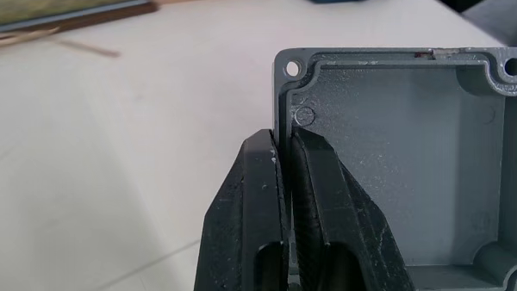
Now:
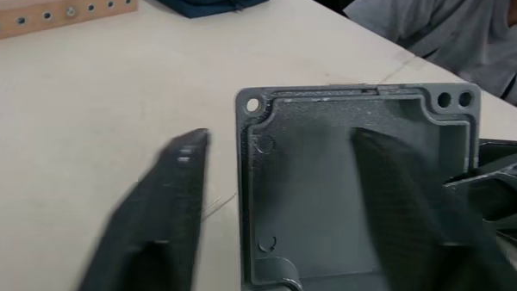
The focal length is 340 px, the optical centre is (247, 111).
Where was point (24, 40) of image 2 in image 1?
[182, 6]
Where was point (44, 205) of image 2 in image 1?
[203, 140]
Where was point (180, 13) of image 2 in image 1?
out of view
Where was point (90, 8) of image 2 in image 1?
out of view
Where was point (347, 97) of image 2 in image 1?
moved
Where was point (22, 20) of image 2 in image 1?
out of view
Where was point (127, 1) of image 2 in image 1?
out of view
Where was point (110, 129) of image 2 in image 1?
[249, 91]
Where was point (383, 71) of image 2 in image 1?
hidden
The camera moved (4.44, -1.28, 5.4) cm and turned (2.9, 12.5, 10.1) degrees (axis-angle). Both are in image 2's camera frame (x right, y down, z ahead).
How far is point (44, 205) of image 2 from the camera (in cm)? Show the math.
In image 1: (203, 140)
Lens distortion: small
Corrected for the turn = (203, 140) rotated by (-2.9, -12.5, -10.1) degrees = (132, 174)
Shift in x = 132 - 44 = 88 px
Pixels from centre = 132 - 247 = -115 px
Depth = (focal length * move right - pixels from centre * move ahead) / shift = (340 * 4.44 - (-115) * 5.4) / 88 = (1509.6 - (-621)) / 88 = 2130.6 / 88 = 24.2 cm
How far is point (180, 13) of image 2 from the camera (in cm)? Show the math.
In image 1: out of view, so can't triangulate
Estimated depth ~ 50.4 cm
